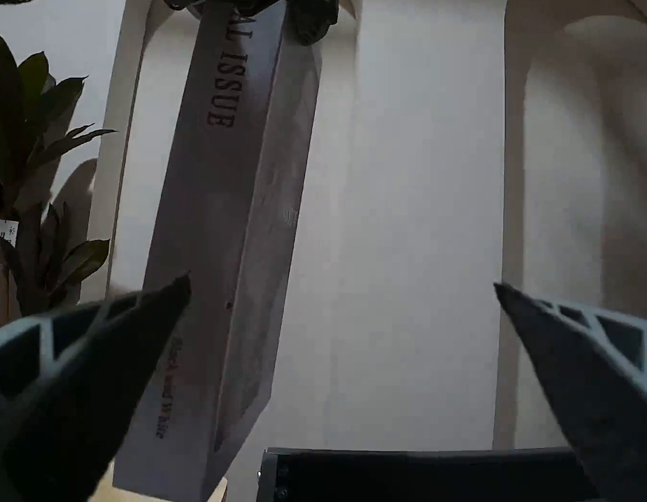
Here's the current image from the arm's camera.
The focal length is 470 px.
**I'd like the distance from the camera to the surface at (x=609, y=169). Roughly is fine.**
166 cm

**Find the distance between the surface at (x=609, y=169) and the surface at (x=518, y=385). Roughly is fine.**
87 cm

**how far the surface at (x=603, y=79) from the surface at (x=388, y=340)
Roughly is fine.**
131 cm

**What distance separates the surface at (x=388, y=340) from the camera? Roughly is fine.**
146 cm

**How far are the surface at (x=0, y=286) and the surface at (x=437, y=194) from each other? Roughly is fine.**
134 cm

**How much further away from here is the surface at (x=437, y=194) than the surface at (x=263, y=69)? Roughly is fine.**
126 cm

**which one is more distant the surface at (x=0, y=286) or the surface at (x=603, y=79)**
The surface at (x=603, y=79)

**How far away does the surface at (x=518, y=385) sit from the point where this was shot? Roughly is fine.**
166 cm

